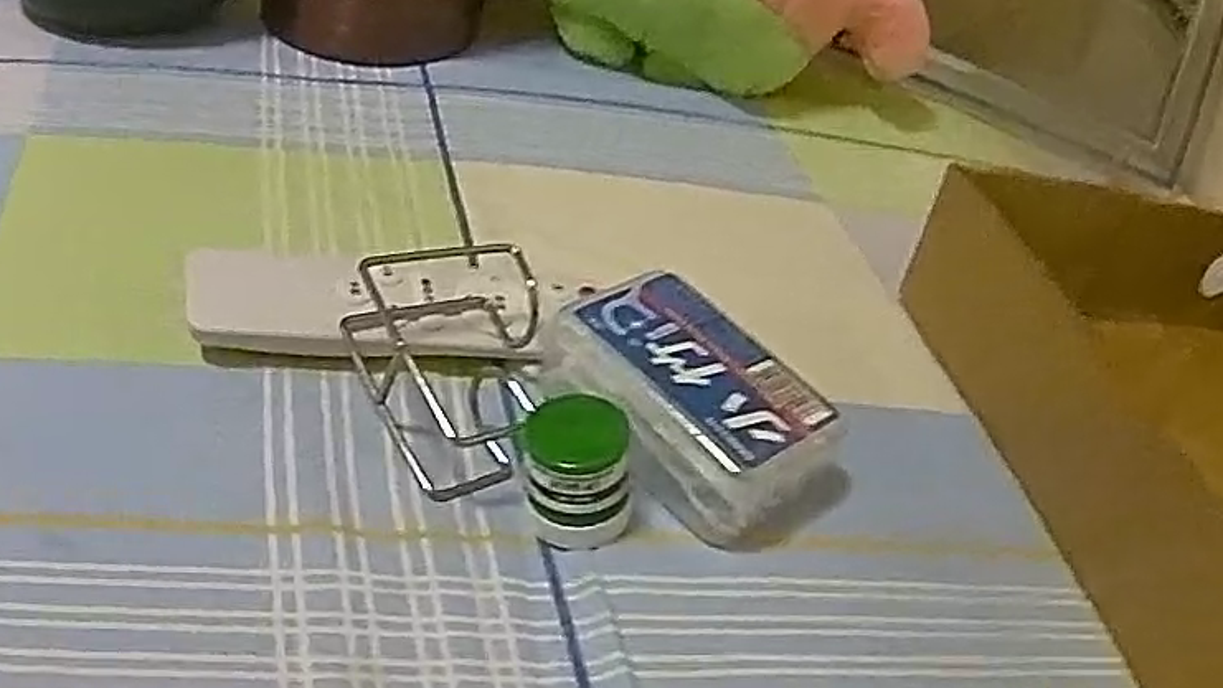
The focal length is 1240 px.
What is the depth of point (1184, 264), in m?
0.477
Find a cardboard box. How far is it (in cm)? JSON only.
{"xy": [1067, 358], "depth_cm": 36.4}
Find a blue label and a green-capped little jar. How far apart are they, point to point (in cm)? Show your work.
Blue label: pixel (703, 403), depth ~ 34.7 cm
Green-capped little jar: pixel (575, 469), depth ~ 32.7 cm
Offset in the image plane ~ 4.4 cm
Depth offset = 34.7 - 32.7 = 2.0 cm
Distance = sqrt(offset in the image plane**2 + depth offset**2) = sqrt(4.4**2 + 2.0**2) = 4.8 cm
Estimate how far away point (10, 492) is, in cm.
32.4
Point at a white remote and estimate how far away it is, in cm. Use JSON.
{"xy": [269, 287], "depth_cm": 38.4}
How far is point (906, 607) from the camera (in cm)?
34.7
